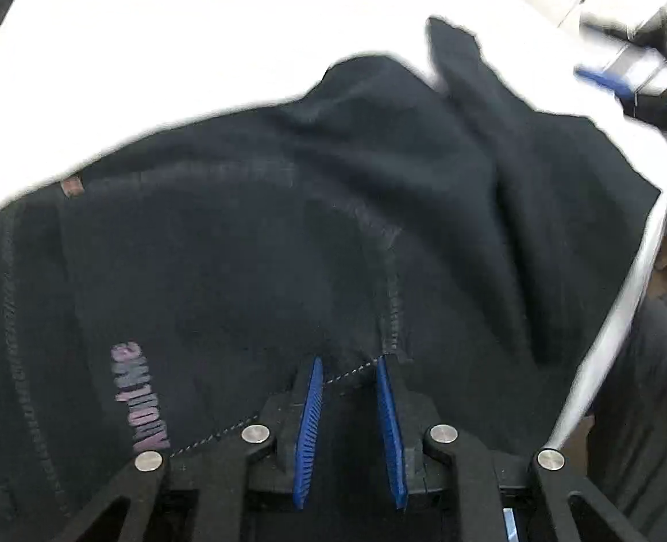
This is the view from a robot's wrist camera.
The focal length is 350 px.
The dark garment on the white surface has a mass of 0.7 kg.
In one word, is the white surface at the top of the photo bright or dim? Bright
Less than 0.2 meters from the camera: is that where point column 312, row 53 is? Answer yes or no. no
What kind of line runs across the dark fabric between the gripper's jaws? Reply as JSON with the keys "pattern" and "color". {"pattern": "dashed stitching", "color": "white"}
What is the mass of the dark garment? The dark garment has a mass of 0.7 kg.
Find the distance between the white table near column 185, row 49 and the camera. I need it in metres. around 0.279 meters
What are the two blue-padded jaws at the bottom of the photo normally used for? Gripping and holding objects
